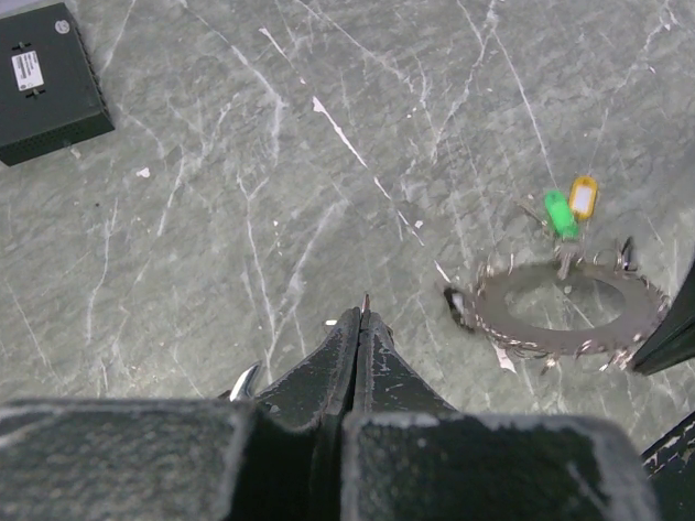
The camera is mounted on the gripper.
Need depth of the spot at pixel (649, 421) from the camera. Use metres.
0.354 m
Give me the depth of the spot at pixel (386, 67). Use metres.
0.501 m
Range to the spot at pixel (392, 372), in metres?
0.093 m
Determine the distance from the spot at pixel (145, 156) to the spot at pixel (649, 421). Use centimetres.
49.5 cm
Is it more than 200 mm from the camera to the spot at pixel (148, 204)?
yes
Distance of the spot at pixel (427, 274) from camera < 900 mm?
yes
